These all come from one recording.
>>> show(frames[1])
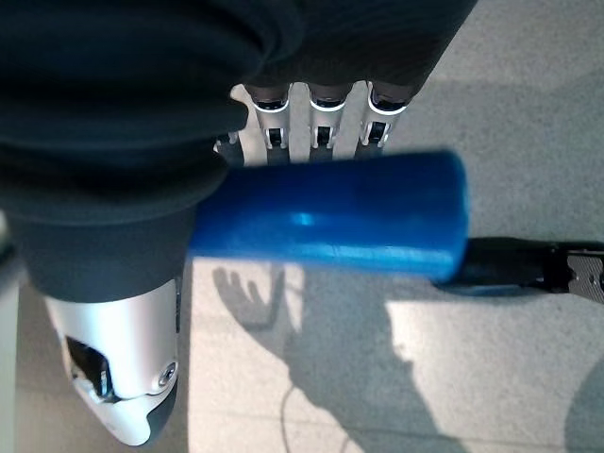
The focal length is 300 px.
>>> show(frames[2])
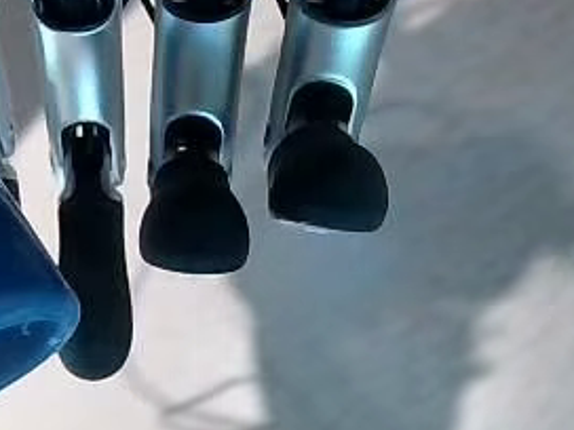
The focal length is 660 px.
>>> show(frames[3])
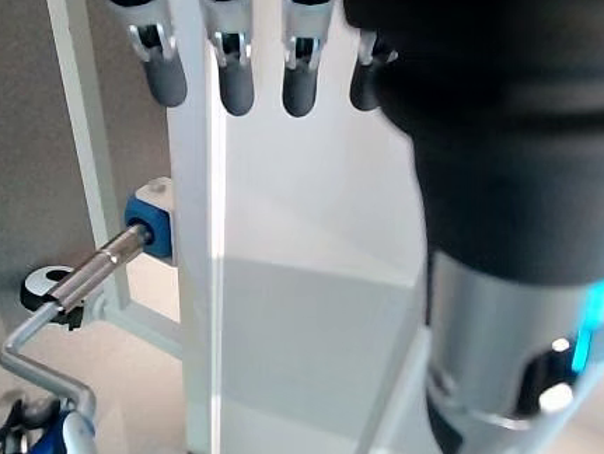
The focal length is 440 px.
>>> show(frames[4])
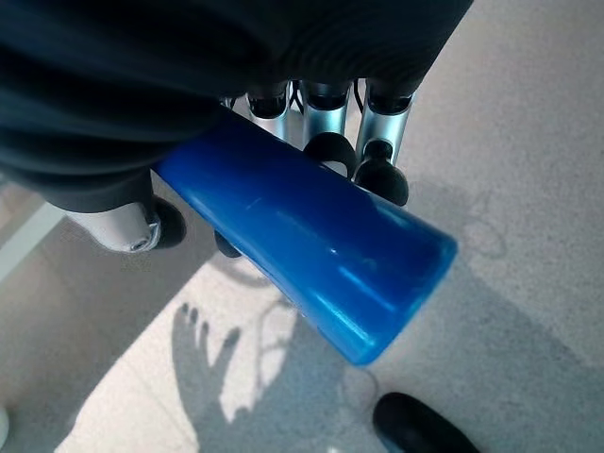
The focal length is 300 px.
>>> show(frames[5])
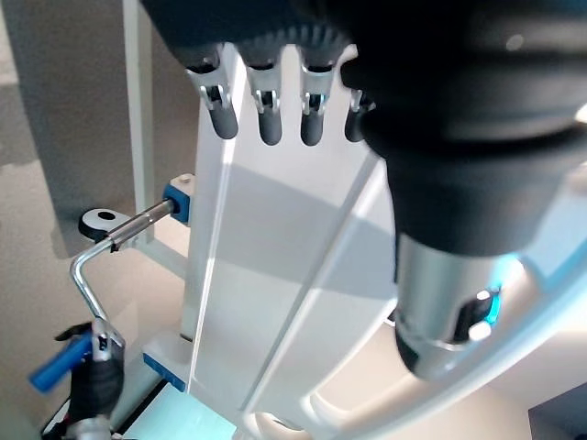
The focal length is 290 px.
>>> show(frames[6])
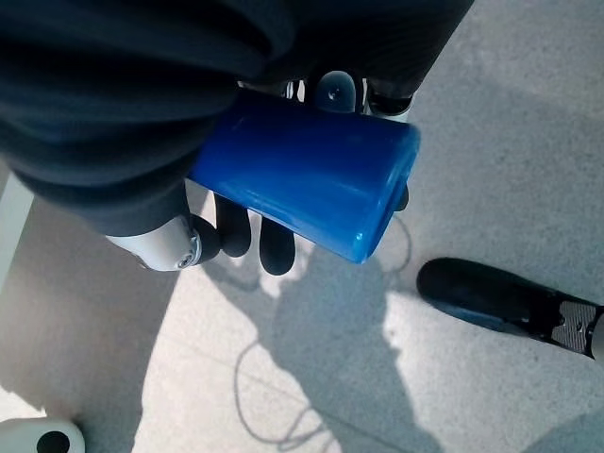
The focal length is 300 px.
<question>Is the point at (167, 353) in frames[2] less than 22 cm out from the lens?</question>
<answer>no</answer>
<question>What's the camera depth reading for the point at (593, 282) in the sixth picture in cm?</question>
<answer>It's 35.2 cm away.</answer>
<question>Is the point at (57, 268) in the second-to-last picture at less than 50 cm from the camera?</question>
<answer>no</answer>
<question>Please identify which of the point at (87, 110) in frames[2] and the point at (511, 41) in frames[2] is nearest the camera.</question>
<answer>The nearer one is the point at (87, 110) in frames[2].</answer>
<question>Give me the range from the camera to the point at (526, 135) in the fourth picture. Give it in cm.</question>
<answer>It's about 47.2 cm away.</answer>
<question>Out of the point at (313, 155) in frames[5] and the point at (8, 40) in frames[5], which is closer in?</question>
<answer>The point at (313, 155) in frames[5], it seems.</answer>
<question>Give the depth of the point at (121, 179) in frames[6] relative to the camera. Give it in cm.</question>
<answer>It's roughly 5.6 cm from the lens.</answer>
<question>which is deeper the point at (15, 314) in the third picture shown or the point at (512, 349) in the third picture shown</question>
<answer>The point at (15, 314) in the third picture shown is the more distant one.</answer>
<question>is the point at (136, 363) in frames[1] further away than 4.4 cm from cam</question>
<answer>yes</answer>
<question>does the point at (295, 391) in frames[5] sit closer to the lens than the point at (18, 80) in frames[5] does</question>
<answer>yes</answer>
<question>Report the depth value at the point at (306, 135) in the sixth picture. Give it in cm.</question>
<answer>8.2 cm from the camera.</answer>
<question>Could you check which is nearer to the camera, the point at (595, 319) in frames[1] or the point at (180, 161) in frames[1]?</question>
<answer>The point at (180, 161) in frames[1], by the look of it.</answer>
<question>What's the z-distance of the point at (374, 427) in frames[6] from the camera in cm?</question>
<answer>Maybe 38.7 cm.</answer>
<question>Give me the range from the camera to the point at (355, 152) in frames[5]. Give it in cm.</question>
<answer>The depth is 19.1 cm.</answer>
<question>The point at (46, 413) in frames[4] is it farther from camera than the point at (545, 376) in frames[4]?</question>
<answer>yes</answer>
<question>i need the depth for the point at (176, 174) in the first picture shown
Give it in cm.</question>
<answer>Maybe 6.1 cm.</answer>
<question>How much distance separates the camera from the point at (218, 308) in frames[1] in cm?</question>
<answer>43.5 cm, roughly.</answer>
